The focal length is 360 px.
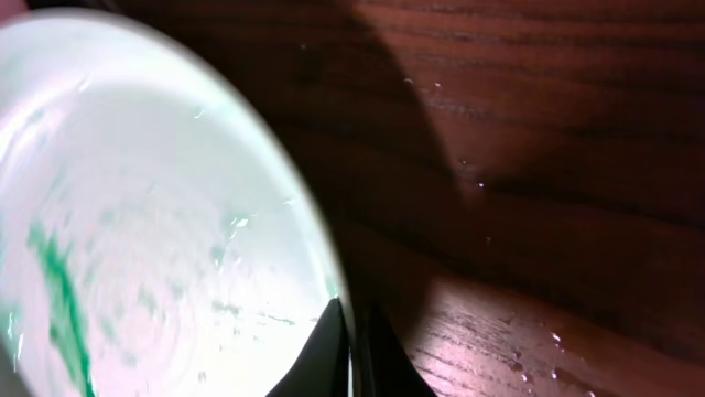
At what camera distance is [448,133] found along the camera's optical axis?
0.096 meters

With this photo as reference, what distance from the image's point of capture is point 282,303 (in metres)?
0.117

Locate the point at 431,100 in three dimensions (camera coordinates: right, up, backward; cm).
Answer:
(2.2, 2.6, -9.6)

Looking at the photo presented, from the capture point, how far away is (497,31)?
0.086 meters

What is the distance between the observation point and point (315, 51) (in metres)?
0.110

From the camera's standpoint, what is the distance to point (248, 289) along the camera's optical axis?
12.1cm

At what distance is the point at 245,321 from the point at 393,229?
0.202ft

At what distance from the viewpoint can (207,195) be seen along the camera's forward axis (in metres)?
0.120

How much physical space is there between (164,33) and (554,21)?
136 mm

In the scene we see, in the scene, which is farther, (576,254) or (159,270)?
(159,270)

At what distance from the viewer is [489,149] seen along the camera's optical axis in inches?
3.60

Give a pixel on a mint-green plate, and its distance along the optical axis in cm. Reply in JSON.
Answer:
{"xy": [144, 221], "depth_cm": 13.1}

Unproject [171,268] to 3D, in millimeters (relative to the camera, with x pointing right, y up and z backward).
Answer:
(-65, -26, -130)

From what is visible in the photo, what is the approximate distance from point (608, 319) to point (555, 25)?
0.230ft

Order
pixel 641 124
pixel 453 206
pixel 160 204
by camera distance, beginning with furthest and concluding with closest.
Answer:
pixel 160 204
pixel 453 206
pixel 641 124

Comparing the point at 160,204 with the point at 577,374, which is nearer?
the point at 577,374

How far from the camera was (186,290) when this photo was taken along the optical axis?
0.129m

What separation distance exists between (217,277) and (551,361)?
105 millimetres
